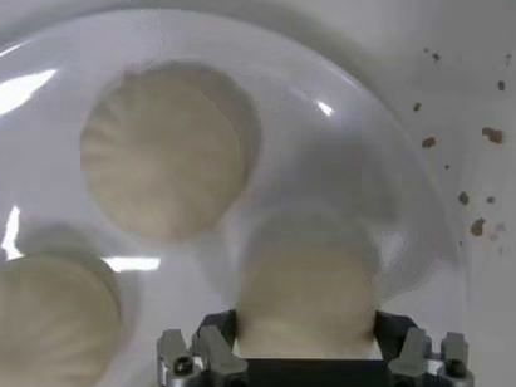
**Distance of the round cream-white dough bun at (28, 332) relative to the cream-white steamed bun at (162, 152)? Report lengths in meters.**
0.102 meters

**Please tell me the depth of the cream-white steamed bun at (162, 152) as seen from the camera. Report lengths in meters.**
0.200 meters

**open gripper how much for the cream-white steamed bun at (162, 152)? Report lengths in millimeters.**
82 millimeters

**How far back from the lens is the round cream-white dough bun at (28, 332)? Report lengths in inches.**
7.3 inches

